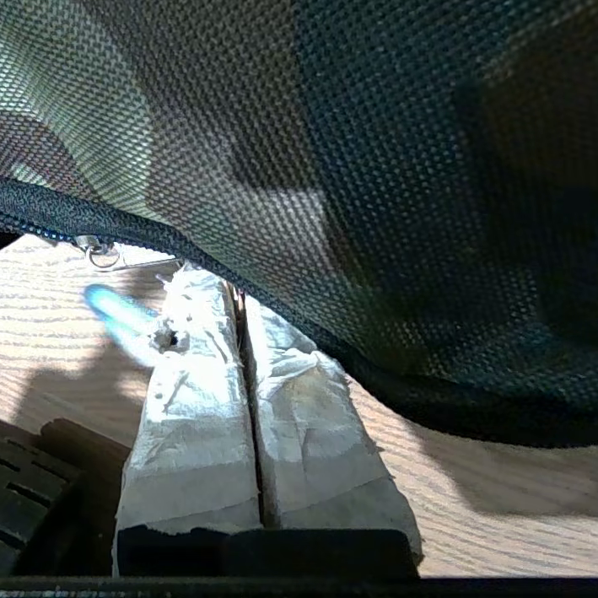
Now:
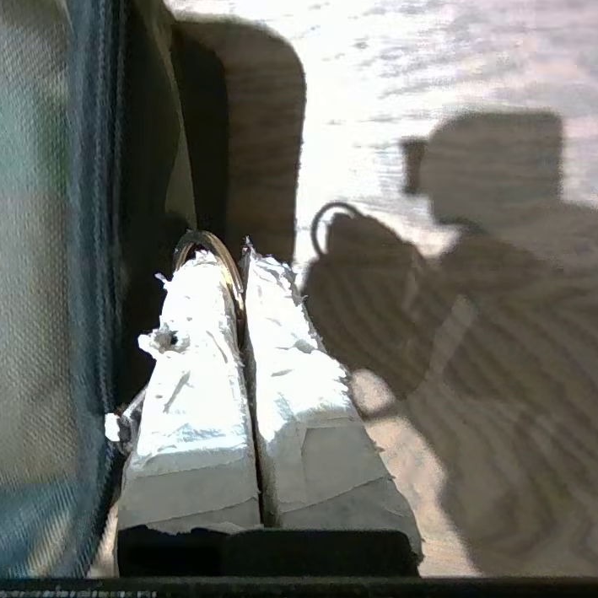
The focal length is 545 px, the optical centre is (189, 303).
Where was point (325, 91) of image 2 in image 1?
out of view
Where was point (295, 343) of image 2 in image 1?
on the gripper
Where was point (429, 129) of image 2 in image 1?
out of view
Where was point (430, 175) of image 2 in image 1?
out of view
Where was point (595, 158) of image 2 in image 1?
out of view
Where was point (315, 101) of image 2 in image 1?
out of view
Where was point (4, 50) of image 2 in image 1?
out of view
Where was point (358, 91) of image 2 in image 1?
out of view
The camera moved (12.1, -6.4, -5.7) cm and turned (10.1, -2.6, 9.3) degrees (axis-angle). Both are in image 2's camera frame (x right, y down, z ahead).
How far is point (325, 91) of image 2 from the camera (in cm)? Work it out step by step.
Same point in image 1: out of view, so can't triangulate
Depth by eye ≈ 25.4 cm
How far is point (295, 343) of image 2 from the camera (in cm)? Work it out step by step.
Same point in image 1: it moves with the camera, so can't triangulate
Depth by eye ≈ 9.2 cm
